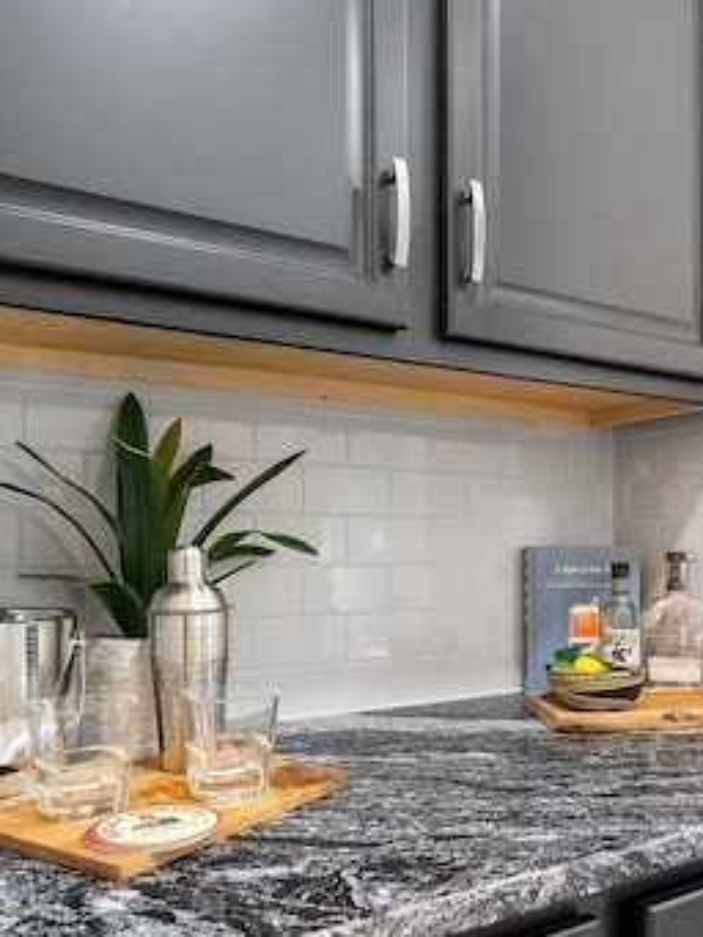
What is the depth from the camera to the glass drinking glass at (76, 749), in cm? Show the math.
Opposite edges: (81, 693), (81, 820)
Real size across the view: about 12.8 cm
Size in pixels = 820 - 693 = 127 px
Focal length: about 880 px
Depth = focal length * real size / size in pixels = 880 * 12.8 / 127 = 88.7 cm
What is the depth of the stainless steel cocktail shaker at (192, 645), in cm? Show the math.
Opposite edges: (184, 545), (184, 771)
Real size across the view: about 27.3 cm
Size in pixels = 771 - 545 = 226 px
Depth = focal length * real size / size in pixels = 880 * 27.3 / 226 = 106.3 cm
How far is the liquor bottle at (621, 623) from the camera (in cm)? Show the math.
Opposite edges: (622, 561), (621, 670)
Real size across the view: about 18.5 cm
Size in pixels = sqrt((622 - 621)^2 + (670 - 561)^2) = 109 px
Depth = focal length * real size / size in pixels = 880 * 18.5 / 109 = 149.4 cm
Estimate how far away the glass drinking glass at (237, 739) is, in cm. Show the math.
Opposite edges: (231, 692), (231, 802)
Real size across the view: about 12.4 cm
Size in pixels = 802 - 692 = 110 px
Depth = focal length * real size / size in pixels = 880 * 12.4 / 110 = 99.2 cm
